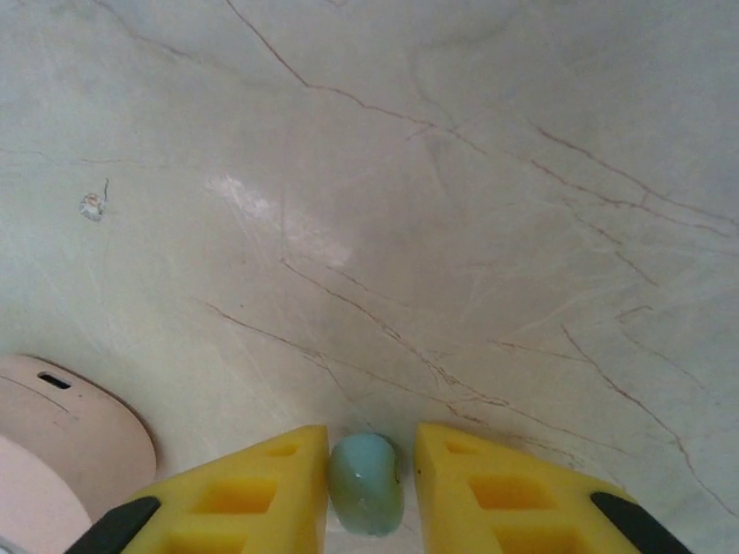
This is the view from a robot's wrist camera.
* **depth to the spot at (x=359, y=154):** 7 centimeters
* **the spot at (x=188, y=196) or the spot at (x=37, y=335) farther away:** the spot at (x=37, y=335)
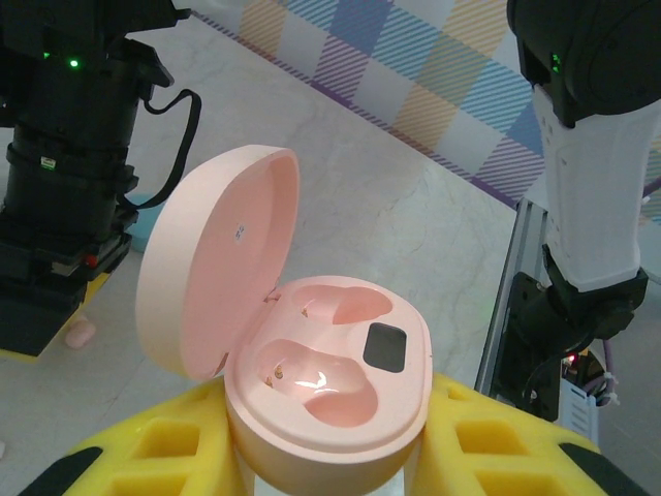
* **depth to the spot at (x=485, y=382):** 41 centimeters
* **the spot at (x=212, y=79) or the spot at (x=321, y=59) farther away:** the spot at (x=321, y=59)
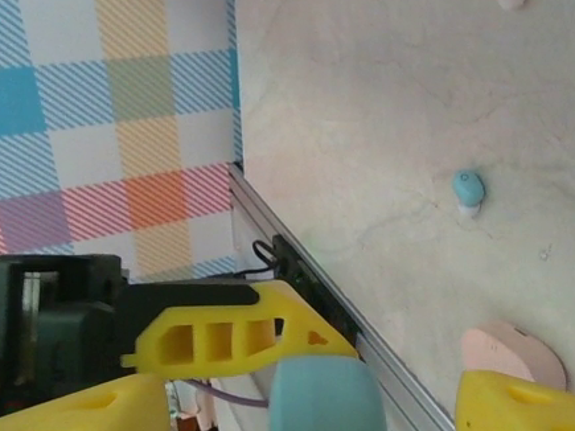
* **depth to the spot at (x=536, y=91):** 25 centimeters
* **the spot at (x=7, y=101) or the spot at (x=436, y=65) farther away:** the spot at (x=7, y=101)
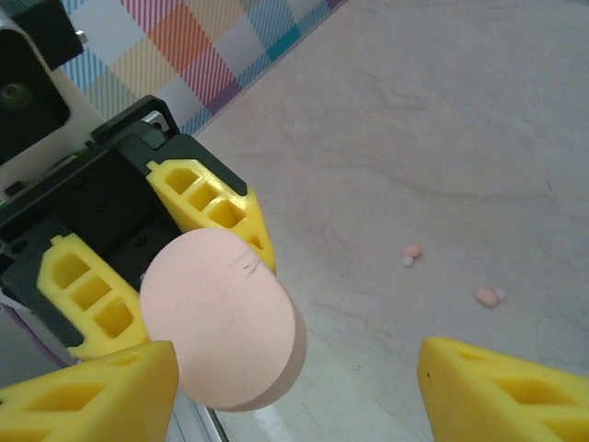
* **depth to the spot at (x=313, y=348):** 41 centimeters
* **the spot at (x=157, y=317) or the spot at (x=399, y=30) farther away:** the spot at (x=399, y=30)
